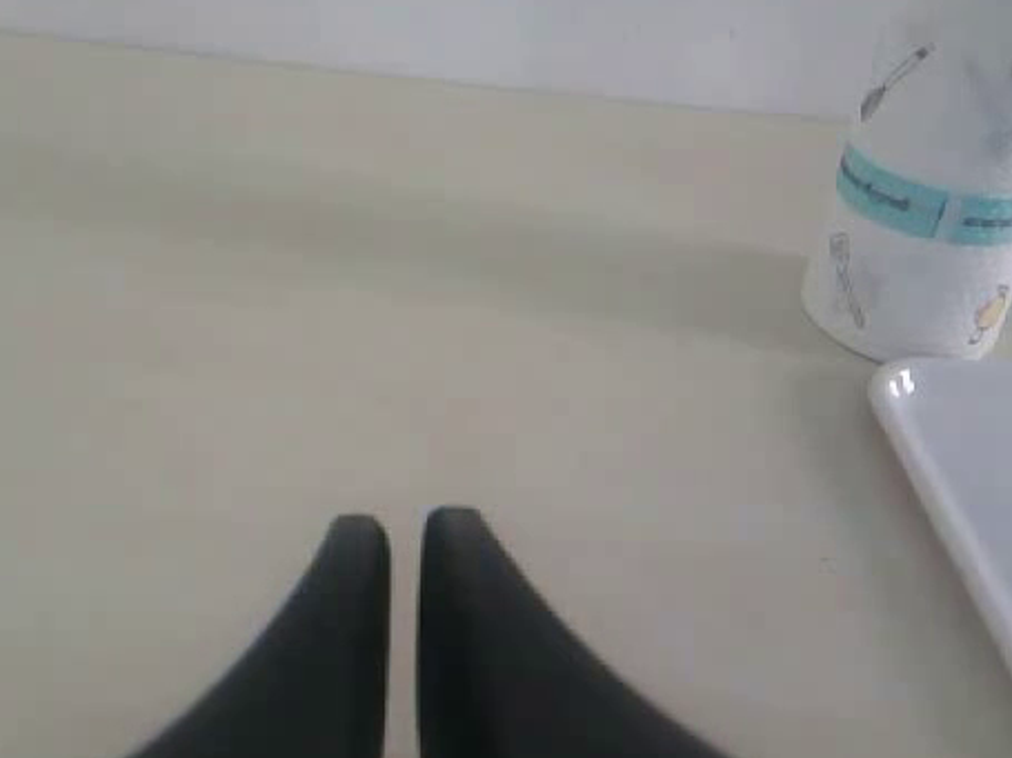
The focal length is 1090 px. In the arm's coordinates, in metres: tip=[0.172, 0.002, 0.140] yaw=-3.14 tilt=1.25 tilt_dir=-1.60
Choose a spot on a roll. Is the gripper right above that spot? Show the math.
Roll: pixel (979, 110)
Where the gripper would land: below the image
Offset right in the image ≈ 0.206 m
Offset up in the image ≈ 0.282 m
Image right, in the arm's axes = (cos(yaw), sin(yaw)) = (cos(-3.14), sin(-3.14)) = (-1.000, -0.002)
Image up, in the arm's axes = (-sin(yaw), cos(yaw)) = (0.002, -1.000)
Move = offset right · image right + offset up · image up = 0.206 · (-1.000, -0.002) + 0.282 · (0.002, -1.000) = (-0.205, -0.282) m
Target = tip + move = (0.172, 0.002) + (-0.205, -0.282) = (-0.033, -0.280) m
Length of the move = √((-0.205)² + (-0.282)²) = 0.349 m
Lined up (within 0.02 m)? 0.349 ≥ 0.02, so no
